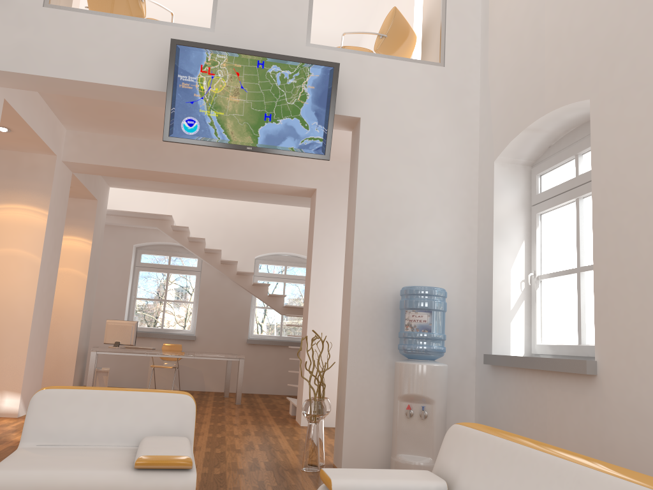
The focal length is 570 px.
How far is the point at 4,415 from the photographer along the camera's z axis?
6148 mm

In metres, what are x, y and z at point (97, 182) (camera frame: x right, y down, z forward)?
(-3.54, -0.96, 8.75)

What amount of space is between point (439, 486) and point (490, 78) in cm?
375

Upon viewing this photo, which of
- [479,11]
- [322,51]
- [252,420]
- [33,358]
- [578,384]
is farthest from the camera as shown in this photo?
[252,420]

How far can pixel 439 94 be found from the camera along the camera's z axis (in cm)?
519

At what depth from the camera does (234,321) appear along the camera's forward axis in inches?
426

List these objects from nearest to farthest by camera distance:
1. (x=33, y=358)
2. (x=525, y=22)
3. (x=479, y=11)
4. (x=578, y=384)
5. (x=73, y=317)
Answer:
(x=578, y=384)
(x=525, y=22)
(x=479, y=11)
(x=33, y=358)
(x=73, y=317)

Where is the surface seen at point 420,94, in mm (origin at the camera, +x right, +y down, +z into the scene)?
(857, -1369, 5155)

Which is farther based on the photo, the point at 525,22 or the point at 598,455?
the point at 525,22

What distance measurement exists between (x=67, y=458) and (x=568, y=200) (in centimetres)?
371

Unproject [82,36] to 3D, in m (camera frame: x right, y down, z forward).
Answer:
(-2.02, -1.73, 4.69)

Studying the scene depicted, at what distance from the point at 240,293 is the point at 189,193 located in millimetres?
2318

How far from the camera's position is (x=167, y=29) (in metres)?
4.83

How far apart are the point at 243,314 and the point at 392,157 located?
6.59m

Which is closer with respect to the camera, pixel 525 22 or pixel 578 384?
pixel 578 384

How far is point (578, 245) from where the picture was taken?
162 inches

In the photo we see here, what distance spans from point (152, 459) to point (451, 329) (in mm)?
2900

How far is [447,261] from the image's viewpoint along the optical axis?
4941 mm

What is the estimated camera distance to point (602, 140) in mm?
3412

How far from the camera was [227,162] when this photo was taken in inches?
285

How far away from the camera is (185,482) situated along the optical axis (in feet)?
8.79

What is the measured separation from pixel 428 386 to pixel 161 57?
3462 millimetres
